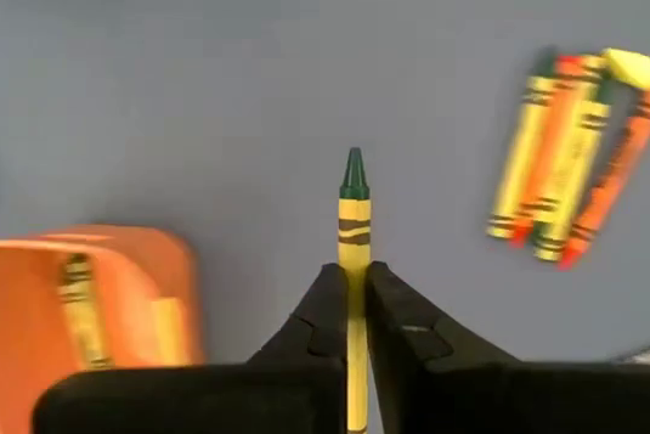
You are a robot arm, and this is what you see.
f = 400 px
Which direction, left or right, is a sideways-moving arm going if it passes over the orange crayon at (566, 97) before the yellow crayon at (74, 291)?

left

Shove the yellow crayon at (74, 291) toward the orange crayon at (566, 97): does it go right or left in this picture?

right

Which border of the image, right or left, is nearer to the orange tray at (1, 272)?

left

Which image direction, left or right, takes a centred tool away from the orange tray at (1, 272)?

right

